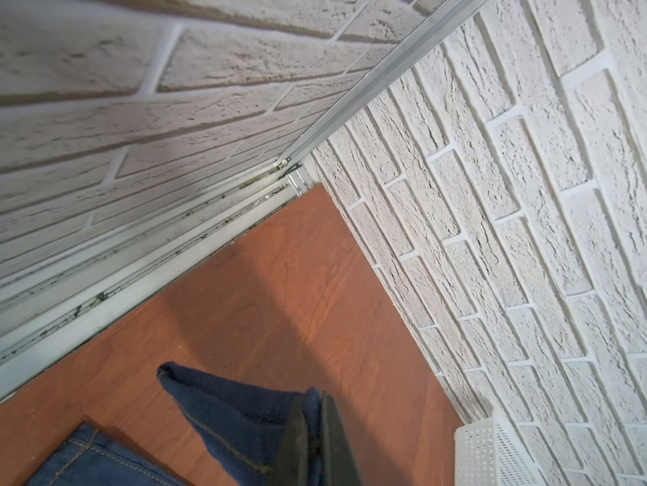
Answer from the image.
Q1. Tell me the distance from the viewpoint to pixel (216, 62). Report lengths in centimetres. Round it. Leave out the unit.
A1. 16

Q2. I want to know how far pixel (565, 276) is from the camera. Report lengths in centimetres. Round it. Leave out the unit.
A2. 49

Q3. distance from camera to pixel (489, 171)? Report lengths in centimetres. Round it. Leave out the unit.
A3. 47

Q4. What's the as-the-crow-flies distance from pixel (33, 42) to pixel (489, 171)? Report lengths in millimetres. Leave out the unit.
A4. 531

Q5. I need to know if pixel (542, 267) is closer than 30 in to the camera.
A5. Yes.

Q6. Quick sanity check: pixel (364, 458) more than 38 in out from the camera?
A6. No.

